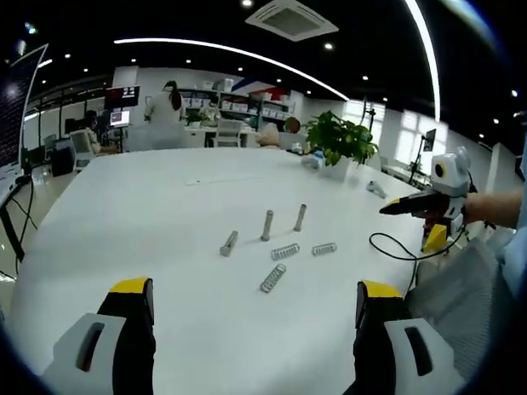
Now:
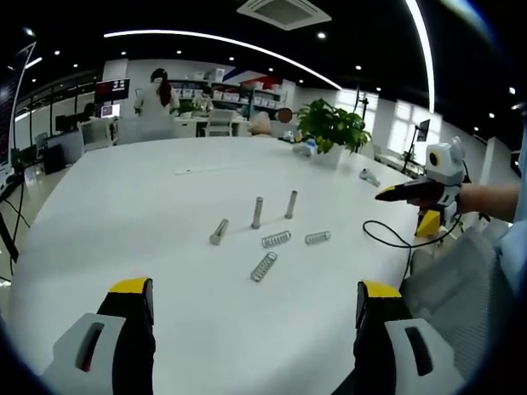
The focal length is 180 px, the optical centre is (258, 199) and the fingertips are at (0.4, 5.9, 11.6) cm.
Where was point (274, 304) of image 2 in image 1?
[282, 314]
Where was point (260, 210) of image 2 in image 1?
[269, 223]
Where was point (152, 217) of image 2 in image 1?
[162, 226]
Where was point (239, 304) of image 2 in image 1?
[248, 314]
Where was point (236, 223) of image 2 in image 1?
[246, 235]
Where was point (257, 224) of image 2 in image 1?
[267, 236]
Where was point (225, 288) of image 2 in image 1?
[234, 298]
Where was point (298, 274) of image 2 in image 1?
[306, 285]
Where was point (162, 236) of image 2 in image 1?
[171, 245]
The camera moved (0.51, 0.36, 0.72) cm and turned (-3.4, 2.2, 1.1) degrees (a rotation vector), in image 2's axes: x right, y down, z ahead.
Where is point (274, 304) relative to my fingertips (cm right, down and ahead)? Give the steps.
In image 1: (282, 314)
Lens distortion: too large to triangulate
Estimated depth ~ 18.7 cm
Right of the camera ~ 1.9 cm
Down from the camera ~ 12.4 cm
Offset = (right, down, depth) - fingertips = (1.9, 12.4, 18.7) - (0.4, 5.9, 11.6) = (1.5, 6.5, 7.1) cm
Would the fingertips close on that exact spot? no
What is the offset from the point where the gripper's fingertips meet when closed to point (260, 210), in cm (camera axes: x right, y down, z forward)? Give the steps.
In image 1: (269, 223)
Lens distortion: small
With the camera's turn undone = (269, 223) rotated by (3.4, -2.2, -1.1) degrees = (262, 212)
Parallax in x = 262 - 260 = 2 px, too small to triangulate
Estimated depth ~ 30.3 cm
Right of the camera = (x - centre x) * depth / focal length = (260 - 258) * 30.3 / 180 = 0.3 cm
Down from the camera = (y - centre y) * depth / focal length = (210 - 199) * 30.3 / 180 = 1.9 cm
Offset = (right, down, depth) - fingertips = (0.3, 1.9, 30.3) - (0.4, 5.9, 11.6) = (-0.1, -4.0, 18.7) cm
Would the fingertips close on that exact spot? no
